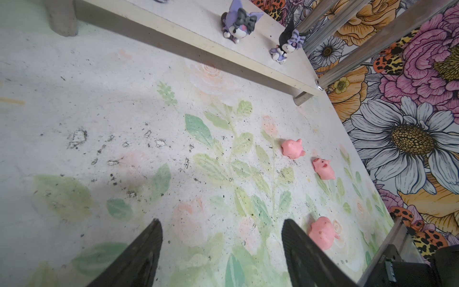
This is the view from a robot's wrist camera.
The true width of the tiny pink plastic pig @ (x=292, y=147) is 3.8 centimetres.
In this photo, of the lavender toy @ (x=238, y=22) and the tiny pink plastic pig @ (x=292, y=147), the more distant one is the tiny pink plastic pig.
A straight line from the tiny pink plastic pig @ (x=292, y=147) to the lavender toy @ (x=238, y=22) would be 20.8 centimetres long.
